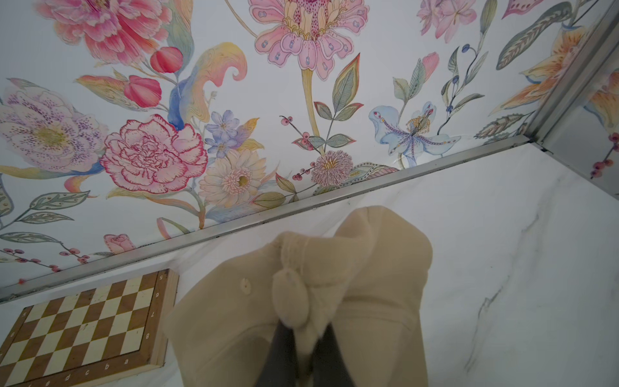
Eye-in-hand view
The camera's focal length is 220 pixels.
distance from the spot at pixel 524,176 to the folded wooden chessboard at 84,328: 77 cm
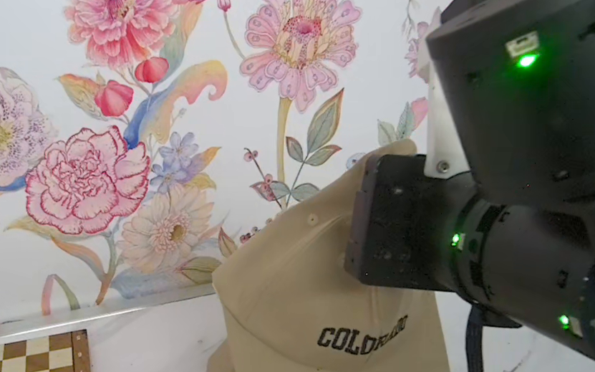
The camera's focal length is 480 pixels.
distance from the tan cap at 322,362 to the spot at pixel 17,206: 39 cm
